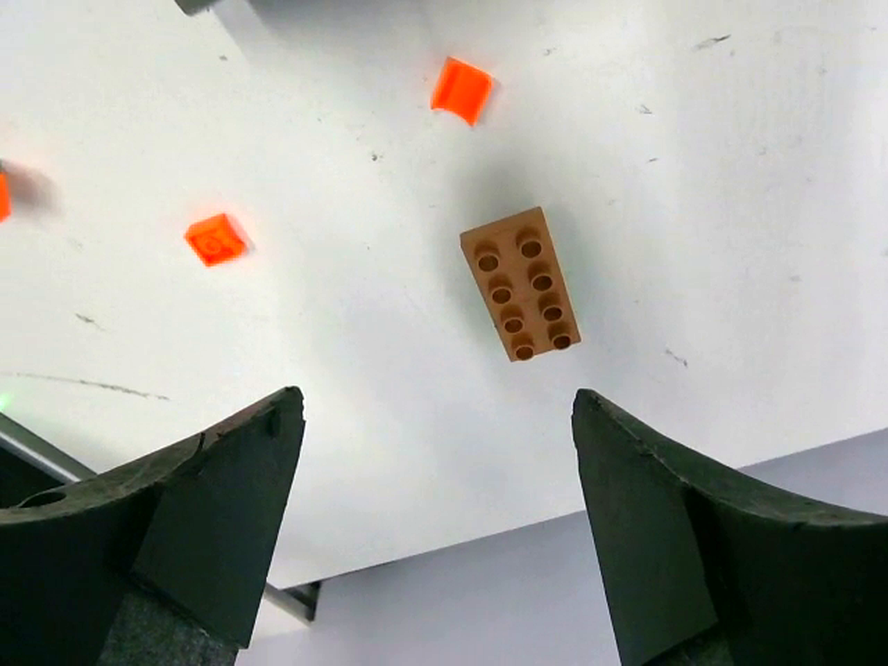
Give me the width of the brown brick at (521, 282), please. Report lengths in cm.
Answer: 3.0 cm
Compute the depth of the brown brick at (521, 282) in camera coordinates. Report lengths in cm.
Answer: 20.8 cm
